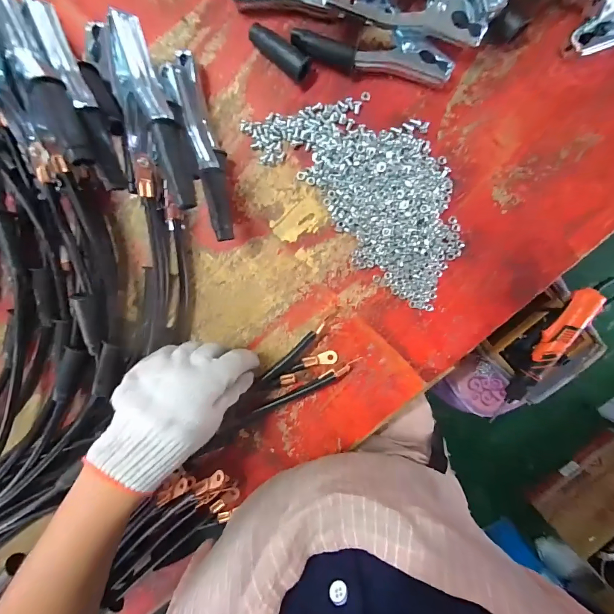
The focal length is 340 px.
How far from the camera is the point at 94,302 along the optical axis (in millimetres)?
341

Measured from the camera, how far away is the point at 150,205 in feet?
1.018

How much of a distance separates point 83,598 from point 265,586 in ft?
0.626

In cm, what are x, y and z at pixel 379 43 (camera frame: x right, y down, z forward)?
(6.9, -24.8, 33.1)

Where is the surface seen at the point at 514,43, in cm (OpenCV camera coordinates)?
(19.7, -24.8, 32.9)

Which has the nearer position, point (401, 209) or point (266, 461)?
point (401, 209)

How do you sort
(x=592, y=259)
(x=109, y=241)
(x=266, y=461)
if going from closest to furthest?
(x=109, y=241) → (x=266, y=461) → (x=592, y=259)

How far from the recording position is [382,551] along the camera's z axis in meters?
0.191

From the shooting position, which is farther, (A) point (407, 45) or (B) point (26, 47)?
(A) point (407, 45)

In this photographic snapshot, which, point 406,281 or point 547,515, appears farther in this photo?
point 547,515

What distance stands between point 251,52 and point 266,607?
434mm

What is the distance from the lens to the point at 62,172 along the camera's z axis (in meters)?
0.311

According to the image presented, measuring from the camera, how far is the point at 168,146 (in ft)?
0.840

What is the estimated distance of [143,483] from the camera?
251 mm

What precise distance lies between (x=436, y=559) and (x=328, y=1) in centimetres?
40.7

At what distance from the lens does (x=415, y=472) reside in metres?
0.338

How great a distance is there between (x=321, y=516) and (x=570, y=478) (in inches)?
53.28

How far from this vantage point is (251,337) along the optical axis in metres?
0.369

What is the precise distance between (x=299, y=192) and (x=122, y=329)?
9.39 inches

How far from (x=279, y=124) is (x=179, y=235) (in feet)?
0.483

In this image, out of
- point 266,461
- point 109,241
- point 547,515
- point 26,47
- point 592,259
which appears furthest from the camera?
point 592,259

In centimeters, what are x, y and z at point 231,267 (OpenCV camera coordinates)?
(-8.0, -4.1, 36.3)

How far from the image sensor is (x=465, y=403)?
0.695m
